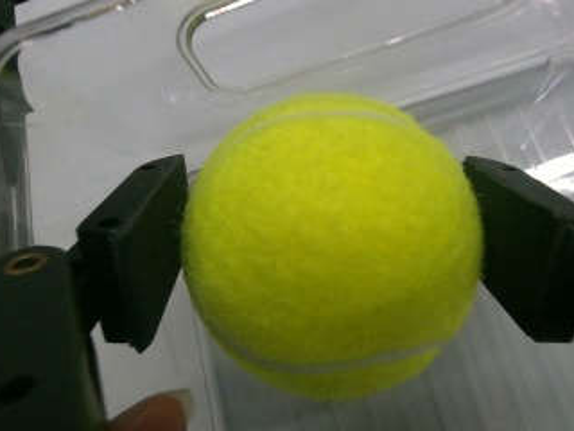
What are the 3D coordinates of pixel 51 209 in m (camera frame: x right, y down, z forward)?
(-0.097, -0.003, 0.162)

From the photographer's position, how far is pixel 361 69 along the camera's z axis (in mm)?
142

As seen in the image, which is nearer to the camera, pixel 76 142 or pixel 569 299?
pixel 569 299

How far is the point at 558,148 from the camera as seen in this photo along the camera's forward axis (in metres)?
0.120

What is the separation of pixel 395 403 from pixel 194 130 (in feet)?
0.395

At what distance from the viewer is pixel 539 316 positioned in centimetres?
7.6

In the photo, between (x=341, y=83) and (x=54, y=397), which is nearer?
(x=54, y=397)

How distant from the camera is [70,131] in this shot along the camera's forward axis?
168 millimetres

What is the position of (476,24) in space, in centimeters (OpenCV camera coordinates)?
(6.8, -6.9, 13.7)

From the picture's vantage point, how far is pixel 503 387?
0.354 feet

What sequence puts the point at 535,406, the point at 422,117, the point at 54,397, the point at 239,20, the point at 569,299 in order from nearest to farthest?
the point at 54,397 → the point at 569,299 → the point at 535,406 → the point at 422,117 → the point at 239,20

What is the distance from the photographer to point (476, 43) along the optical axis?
0.135 metres

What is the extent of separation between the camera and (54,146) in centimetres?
16.8

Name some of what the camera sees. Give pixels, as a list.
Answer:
- yellow tennis ball [330,246]

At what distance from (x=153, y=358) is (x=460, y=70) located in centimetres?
14.5

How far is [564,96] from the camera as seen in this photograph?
124mm

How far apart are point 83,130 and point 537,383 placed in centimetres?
18.8

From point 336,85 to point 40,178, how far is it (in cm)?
12.8
